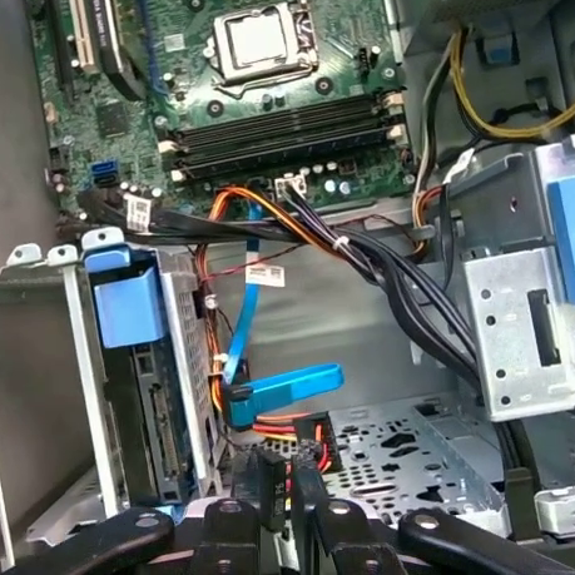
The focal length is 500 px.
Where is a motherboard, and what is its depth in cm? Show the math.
Location: (191, 85)
Edges: (43, 94), (401, 94)
Size in the image = 401 - 43 = 358 px
Real size ≈ 24.4 cm
Depth = focal length · real size / size in the image = 500 · 24.4 / 358 = 34.1 cm
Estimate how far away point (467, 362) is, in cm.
21.8
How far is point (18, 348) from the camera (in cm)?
27.1
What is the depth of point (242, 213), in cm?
32.1
